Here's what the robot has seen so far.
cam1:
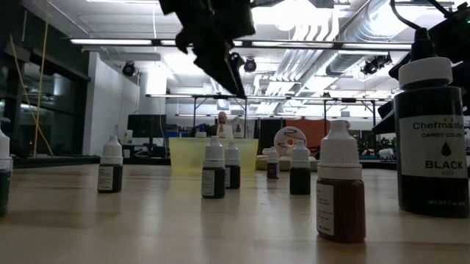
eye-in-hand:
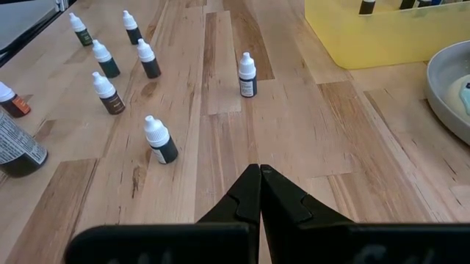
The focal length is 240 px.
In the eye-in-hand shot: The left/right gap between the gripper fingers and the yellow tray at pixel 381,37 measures 15 centimetres to the right.
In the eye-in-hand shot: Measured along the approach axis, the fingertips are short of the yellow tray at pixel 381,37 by 18 centimetres.
